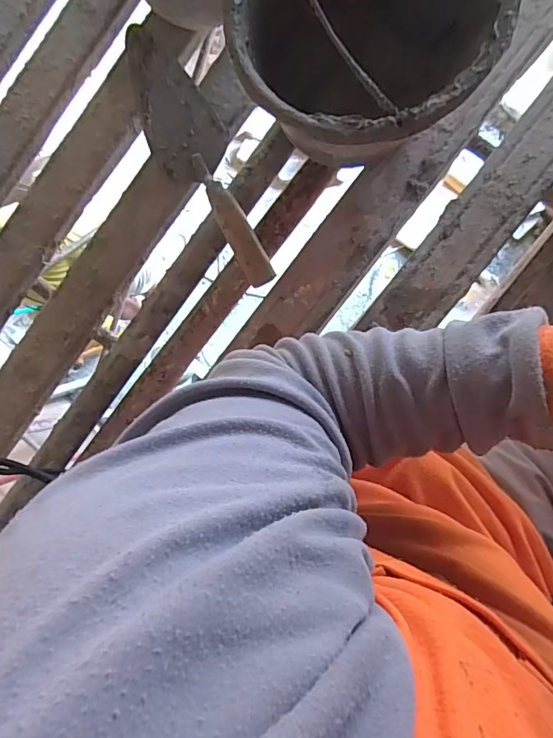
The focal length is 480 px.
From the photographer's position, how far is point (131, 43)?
0.54 metres

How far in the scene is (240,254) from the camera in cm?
55.4

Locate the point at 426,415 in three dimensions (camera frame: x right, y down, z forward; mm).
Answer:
(79, 24, 253)

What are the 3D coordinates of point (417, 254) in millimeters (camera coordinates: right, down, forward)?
(161, -131, 552)

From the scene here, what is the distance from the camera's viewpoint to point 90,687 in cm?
8.9

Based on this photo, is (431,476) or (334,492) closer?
(334,492)

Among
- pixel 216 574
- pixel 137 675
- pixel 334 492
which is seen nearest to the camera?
pixel 137 675

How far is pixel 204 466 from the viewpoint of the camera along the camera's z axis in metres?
0.18

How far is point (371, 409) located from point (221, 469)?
108 millimetres

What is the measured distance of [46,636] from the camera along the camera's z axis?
0.329 feet

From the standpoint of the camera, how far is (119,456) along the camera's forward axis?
195 millimetres

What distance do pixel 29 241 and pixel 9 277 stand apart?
53 millimetres

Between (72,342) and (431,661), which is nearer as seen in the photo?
(431,661)

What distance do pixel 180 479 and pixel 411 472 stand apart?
0.25 m

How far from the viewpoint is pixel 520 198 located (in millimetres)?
537

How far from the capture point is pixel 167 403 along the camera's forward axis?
0.797 feet

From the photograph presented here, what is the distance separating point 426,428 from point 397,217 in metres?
0.36

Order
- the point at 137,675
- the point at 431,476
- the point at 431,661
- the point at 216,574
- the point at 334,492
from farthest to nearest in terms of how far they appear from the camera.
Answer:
1. the point at 431,476
2. the point at 334,492
3. the point at 431,661
4. the point at 216,574
5. the point at 137,675

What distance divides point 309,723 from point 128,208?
22.80 inches

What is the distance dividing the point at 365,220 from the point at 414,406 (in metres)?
0.36

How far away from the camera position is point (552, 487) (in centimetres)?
41.0

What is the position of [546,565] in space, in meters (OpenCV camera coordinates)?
(0.211, 0.154, 0.378)
